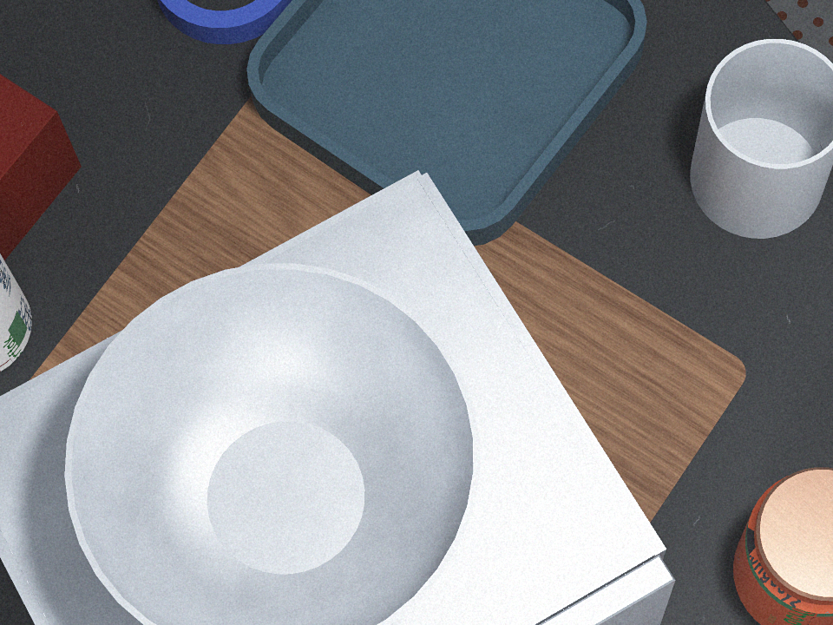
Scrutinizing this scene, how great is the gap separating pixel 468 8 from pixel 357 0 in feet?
0.26

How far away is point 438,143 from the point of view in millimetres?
1450

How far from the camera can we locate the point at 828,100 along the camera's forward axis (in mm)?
1369

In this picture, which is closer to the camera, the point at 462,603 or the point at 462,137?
the point at 462,603

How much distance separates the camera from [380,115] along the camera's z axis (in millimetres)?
1458

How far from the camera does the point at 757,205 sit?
4.499ft

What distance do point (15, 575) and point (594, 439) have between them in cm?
28.1

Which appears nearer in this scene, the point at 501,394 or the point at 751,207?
the point at 501,394

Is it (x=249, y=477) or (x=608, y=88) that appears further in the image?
(x=608, y=88)

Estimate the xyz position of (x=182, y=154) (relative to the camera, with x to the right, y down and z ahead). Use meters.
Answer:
(-0.159, -0.107, 1.457)

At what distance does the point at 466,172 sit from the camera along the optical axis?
144.2 cm

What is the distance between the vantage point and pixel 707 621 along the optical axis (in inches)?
52.52

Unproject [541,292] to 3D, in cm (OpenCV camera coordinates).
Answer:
(8.3, -1.3, 141.3)

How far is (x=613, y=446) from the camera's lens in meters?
1.38

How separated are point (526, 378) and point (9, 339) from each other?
0.46m

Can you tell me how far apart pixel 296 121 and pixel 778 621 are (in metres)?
0.45

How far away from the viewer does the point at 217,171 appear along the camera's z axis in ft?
4.76
